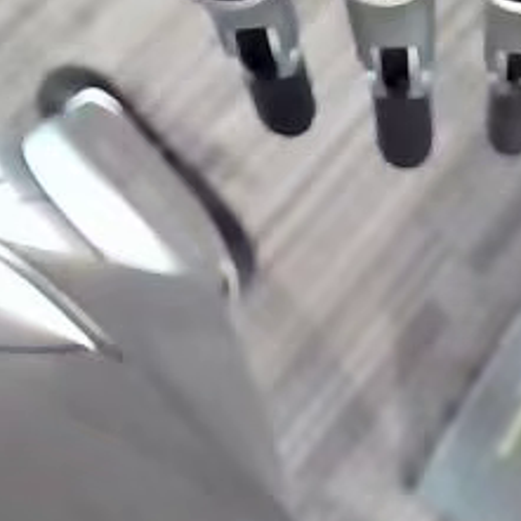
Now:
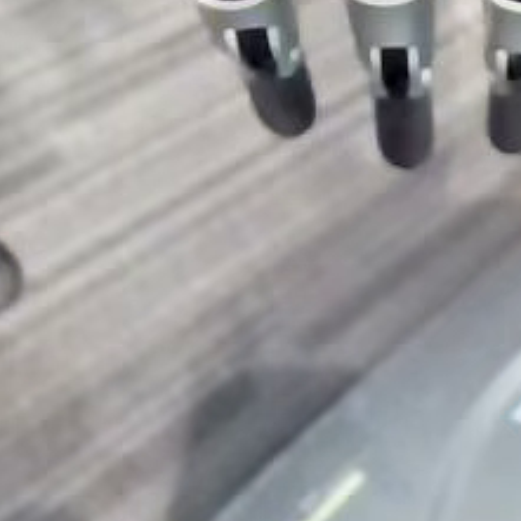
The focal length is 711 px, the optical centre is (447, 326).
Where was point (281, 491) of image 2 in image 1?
[495, 392]
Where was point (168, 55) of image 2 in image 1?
hidden
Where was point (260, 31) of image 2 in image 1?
on the gripper
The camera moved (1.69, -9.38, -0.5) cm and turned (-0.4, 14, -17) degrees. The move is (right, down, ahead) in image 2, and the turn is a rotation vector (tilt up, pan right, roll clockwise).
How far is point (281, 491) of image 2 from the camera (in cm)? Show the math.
Match in image 1: (495, 392)
Lens distortion: small
With the camera's turn undone = (495, 392) rotated by (0.4, -14, 17) degrees = (301, 373)
Shift in y = 373 - 491 = -118 px
Pixels from centre = 373 - 326 = 47 px
Depth = (focal length × move down - pixels from centre × move ahead) / shift = (711 × (-9.38) - 47 × (-0.5)) / (-118) = (-6669.18 - (-23.5)) / (-118) = -6645.68 / (-118) = 56.3 cm
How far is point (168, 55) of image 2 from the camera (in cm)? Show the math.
Match in image 1: hidden, so can't triangulate
Depth ≈ 57.3 cm
